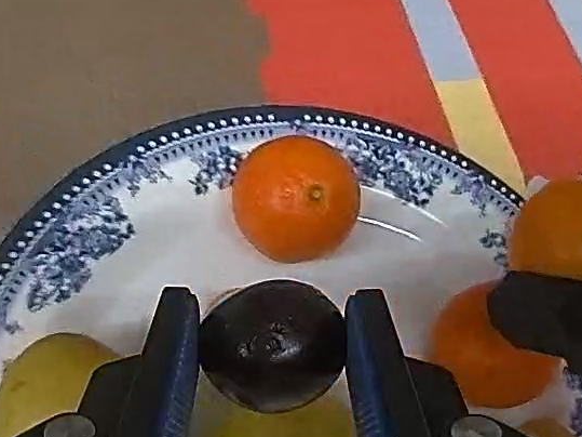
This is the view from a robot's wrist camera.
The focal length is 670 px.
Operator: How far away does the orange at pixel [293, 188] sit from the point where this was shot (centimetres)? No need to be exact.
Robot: Somewhere near 19 centimetres.
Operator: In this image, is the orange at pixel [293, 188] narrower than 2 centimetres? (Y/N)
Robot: N.
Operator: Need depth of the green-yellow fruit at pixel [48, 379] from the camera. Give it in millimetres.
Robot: The green-yellow fruit at pixel [48, 379] sits about 143 millimetres away.
